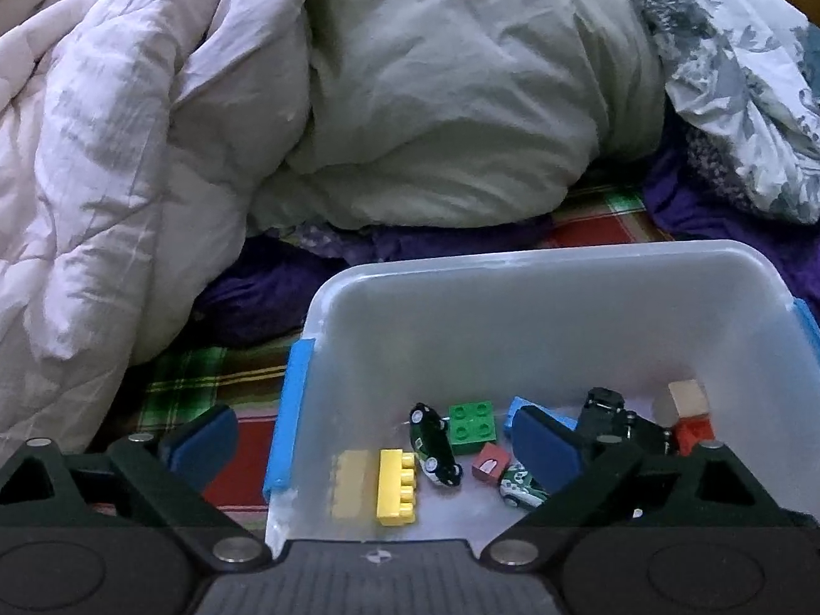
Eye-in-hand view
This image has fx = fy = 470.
Does the green brick at (470, 422) exceed the width that fits between gripper fingers opened to 0.55 inches? yes
For the green brick at (470, 422) to reach the location of the yellow brick at (397, 484), what distances along the camera's left/right, up/down and forward/back are needed? left by 2.0 inches / down by 1.4 inches / back by 0.9 inches
